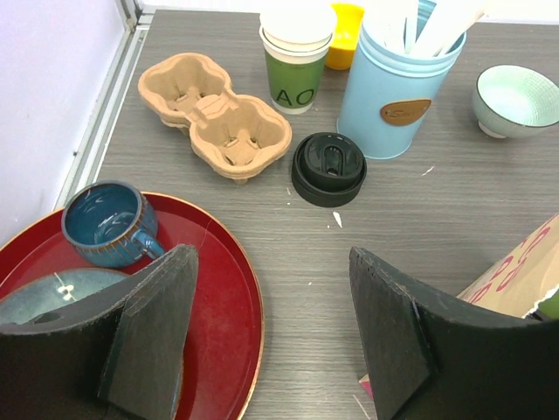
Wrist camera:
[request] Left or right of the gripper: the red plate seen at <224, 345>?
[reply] Left.
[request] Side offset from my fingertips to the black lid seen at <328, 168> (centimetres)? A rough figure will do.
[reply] Right by 6 cm.
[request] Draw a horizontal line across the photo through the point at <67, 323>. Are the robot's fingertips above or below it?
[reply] Above.
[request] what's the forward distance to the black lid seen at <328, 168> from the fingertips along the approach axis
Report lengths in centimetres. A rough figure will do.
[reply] 21 cm.
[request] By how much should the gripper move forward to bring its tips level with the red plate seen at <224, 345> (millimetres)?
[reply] 33 mm.
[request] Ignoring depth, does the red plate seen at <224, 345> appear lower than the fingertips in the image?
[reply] Yes.
